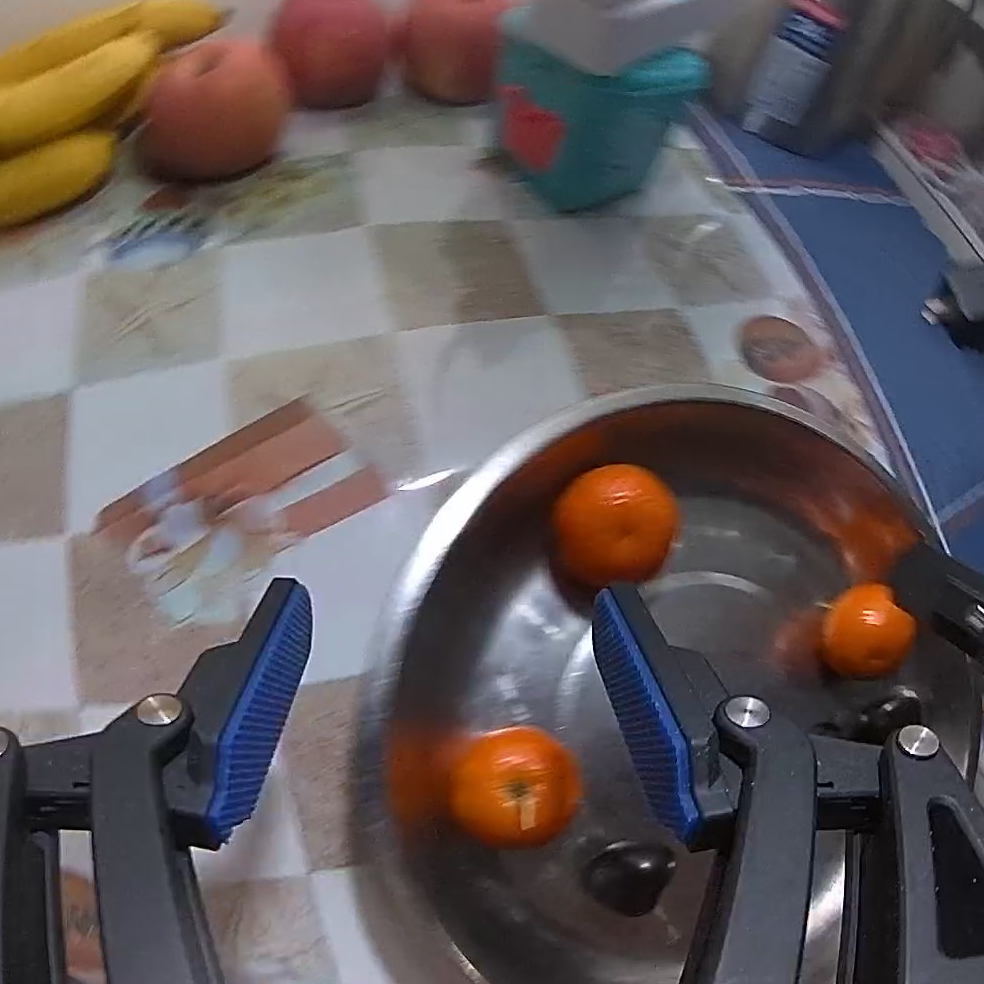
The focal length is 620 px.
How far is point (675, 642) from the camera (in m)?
0.199
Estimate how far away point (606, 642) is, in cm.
10.8
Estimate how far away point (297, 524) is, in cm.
20.5
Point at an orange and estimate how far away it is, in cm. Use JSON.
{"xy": [615, 521], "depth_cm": 18.2}
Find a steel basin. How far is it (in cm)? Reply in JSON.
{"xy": [482, 639], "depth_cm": 19.0}
